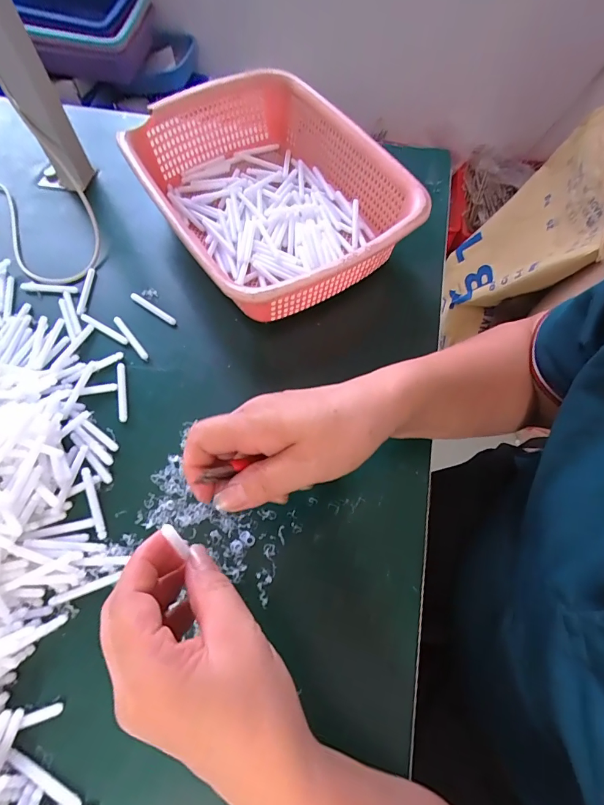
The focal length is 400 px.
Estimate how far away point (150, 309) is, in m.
0.404
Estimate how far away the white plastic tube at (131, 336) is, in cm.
39.3
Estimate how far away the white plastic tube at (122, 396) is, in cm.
36.9
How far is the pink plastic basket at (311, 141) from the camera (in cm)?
41.4
